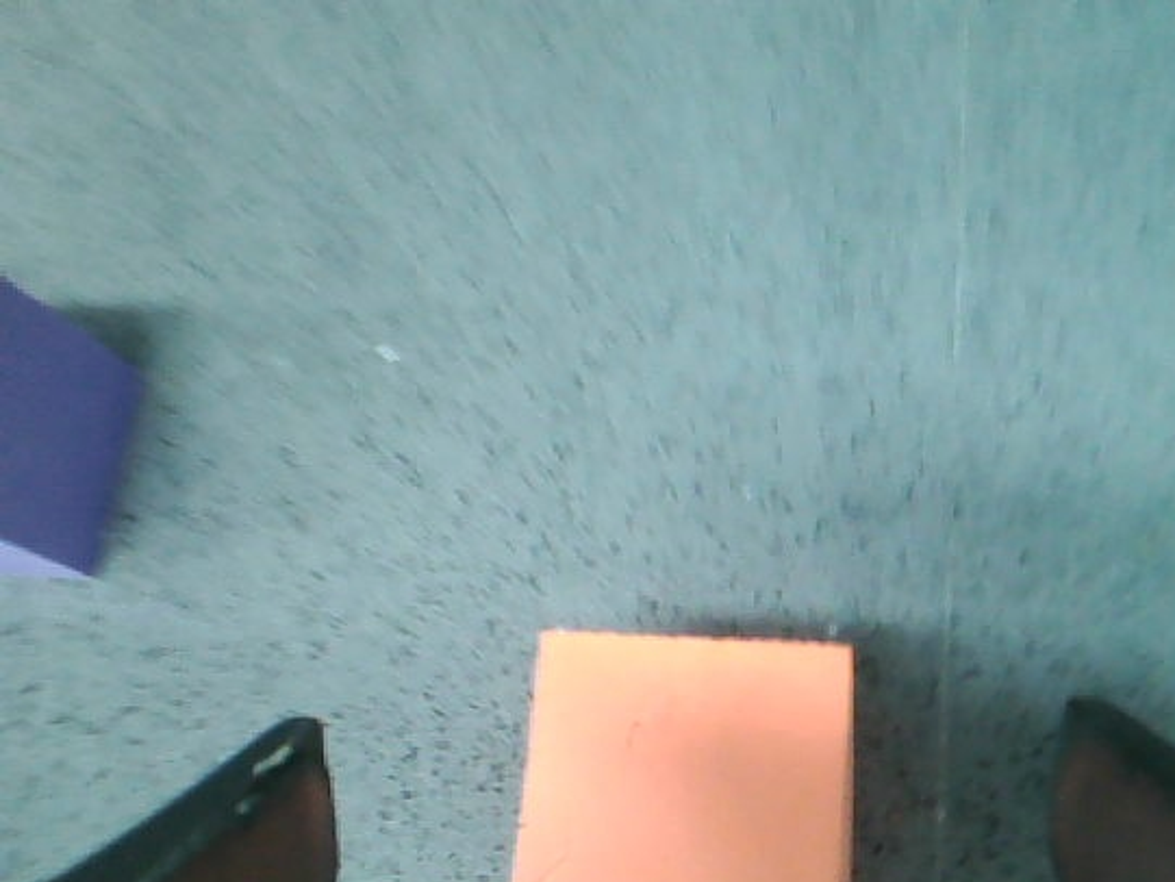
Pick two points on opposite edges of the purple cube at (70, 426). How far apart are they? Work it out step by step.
Physical size: about 6.5 cm
Opposite edges: (70, 322), (70, 576)
Size in pixels = 576 - 322 = 254 px
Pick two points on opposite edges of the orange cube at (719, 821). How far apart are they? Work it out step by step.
Physical size: about 5.9 cm
Opposite edges: (521, 811), (851, 829)
Size in pixels = sqrt((851 - 521)^2 + (829 - 811)^2) = 330 px
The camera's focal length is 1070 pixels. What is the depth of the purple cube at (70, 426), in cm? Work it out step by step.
Distance = focal length * physical size / size in pixels = 1070 * 6.5 / 254 = 27.4 cm
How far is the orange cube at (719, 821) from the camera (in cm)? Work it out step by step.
Distance = focal length * physical size / size in pixels = 1070 * 5.9 / 330 = 19.1 cm
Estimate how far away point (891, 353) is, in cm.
27.9
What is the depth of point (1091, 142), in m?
0.291
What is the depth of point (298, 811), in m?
0.103
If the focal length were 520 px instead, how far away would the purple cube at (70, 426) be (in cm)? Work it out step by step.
Distance = focal length * physical size / size in pixels = 520 * 6.5 / 254 = 13.3 cm
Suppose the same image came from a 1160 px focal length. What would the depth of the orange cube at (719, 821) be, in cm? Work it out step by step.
Distance = focal length * physical size / size in pixels = 1160 * 5.9 / 330 = 20.7 cm
